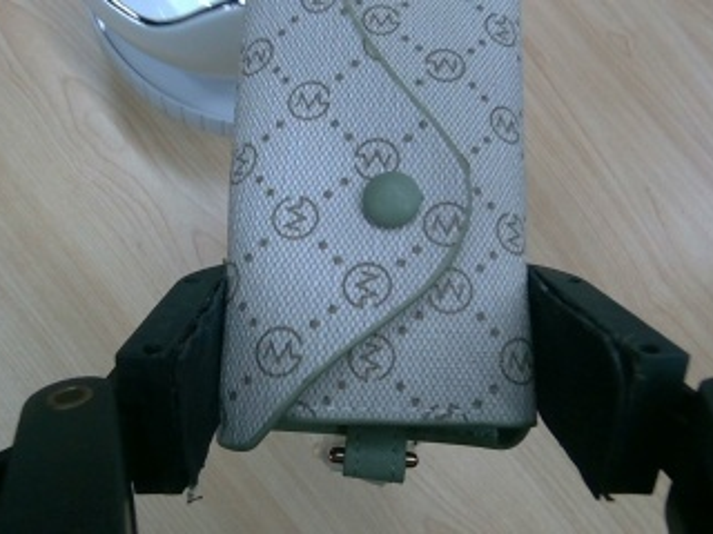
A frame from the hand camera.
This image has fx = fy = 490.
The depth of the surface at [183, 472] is 68 millimeters.
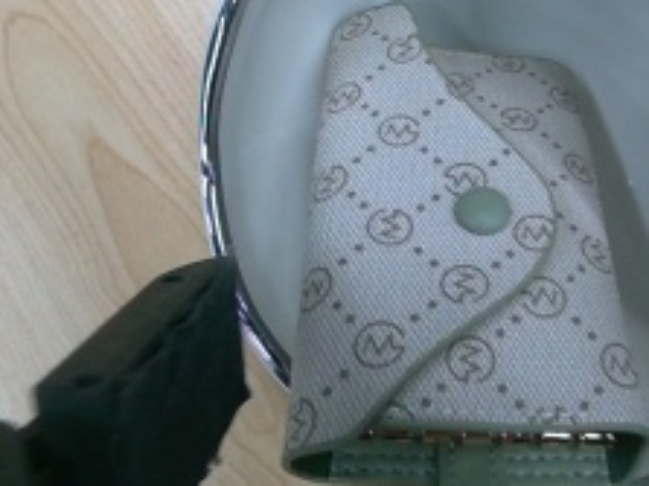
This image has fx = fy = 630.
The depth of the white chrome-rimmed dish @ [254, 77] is 133 millimeters.
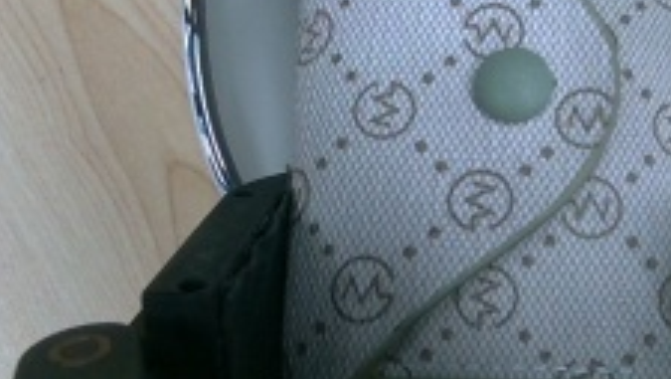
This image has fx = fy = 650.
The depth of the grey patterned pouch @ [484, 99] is 82 millimeters.
